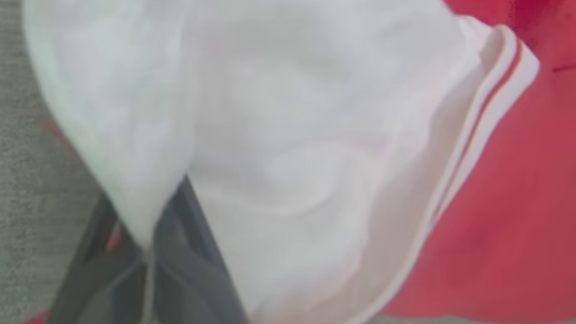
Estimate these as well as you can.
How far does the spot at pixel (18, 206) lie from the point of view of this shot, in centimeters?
About 11.2 centimeters
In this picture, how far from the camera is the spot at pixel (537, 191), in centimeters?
About 20.0 centimeters
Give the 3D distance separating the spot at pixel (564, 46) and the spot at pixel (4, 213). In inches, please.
About 7.9 inches
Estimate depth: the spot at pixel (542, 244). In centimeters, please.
About 20.1 centimeters
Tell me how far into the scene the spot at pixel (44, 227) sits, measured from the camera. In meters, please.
About 0.115 meters
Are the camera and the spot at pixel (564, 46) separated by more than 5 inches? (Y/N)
Y
